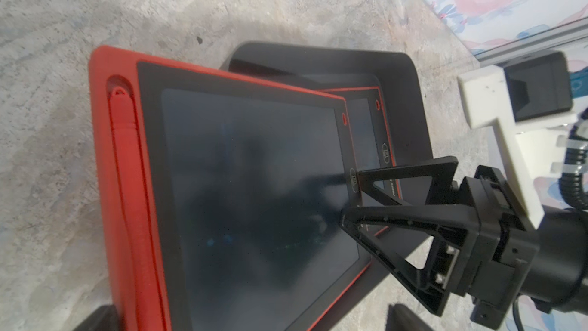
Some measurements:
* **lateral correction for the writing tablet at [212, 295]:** left 17 mm
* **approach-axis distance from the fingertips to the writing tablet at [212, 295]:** 20 mm
